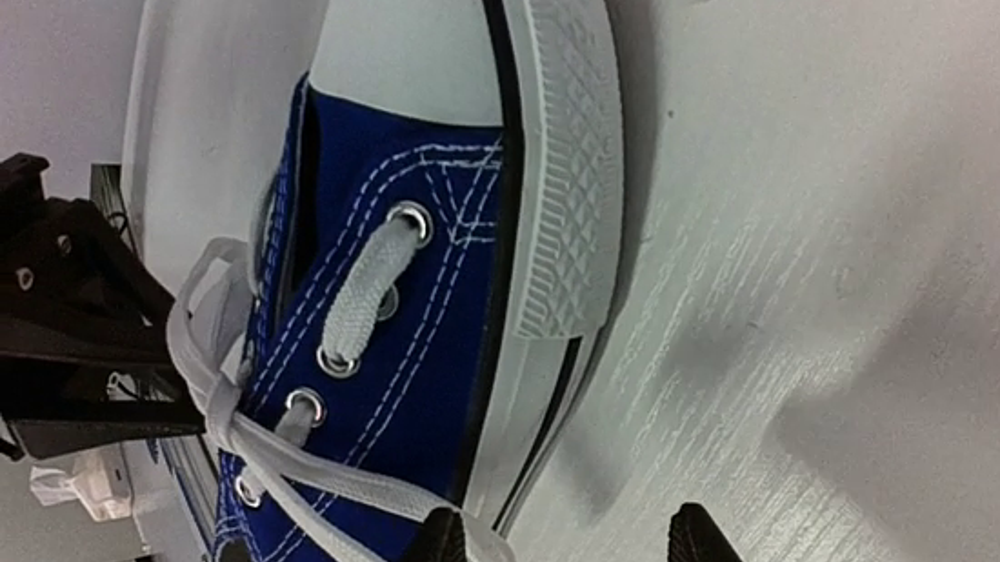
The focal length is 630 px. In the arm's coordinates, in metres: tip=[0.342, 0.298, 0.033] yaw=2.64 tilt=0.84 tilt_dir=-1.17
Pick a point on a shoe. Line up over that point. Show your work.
Shoe: pixel (413, 299)
Where the gripper would land: (694, 463)
Offset right in the picture: about -0.041 m
Offset up in the picture: about 0.036 m
Picture right, in the arm's axes = (cos(yaw), sin(yaw)) = (cos(2.64), sin(2.64)) = (-0.877, 0.481)
Picture up, in the arm's axes = (-sin(yaw), cos(yaw)) = (-0.481, -0.877)
Move = offset right * picture right + offset up * picture up = -0.041 * (-0.877, 0.481) + 0.036 * (-0.481, -0.877) = (0.019, -0.051) m
New position = tip + move = (0.342, 0.298) + (0.019, -0.051) = (0.361, 0.247) m
Length of the move = sqrt(0.019^2 + (-0.051)^2) = 0.054 m
Lined up before moving (within 0.02 m)? 0.054 >= 0.02, so no
